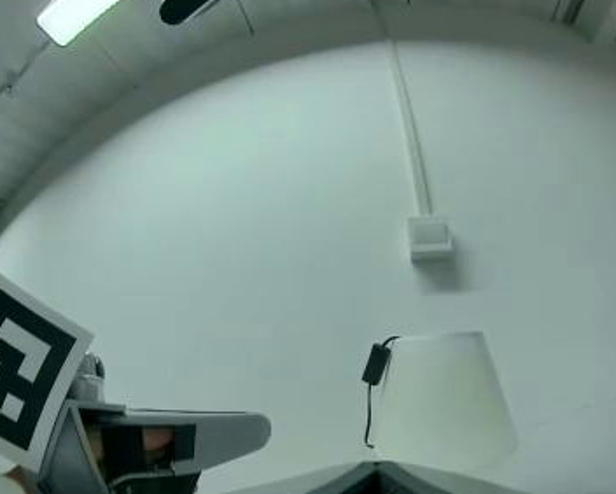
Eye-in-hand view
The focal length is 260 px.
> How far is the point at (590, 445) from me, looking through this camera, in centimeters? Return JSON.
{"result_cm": 24.5}
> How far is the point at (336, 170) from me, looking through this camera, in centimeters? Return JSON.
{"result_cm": 69.1}
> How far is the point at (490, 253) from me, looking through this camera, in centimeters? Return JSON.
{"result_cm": 49.3}
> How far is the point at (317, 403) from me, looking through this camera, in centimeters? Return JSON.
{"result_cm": 47.9}
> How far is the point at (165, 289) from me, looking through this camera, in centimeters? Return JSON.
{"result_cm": 72.0}
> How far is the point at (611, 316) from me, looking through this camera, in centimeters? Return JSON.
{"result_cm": 34.3}
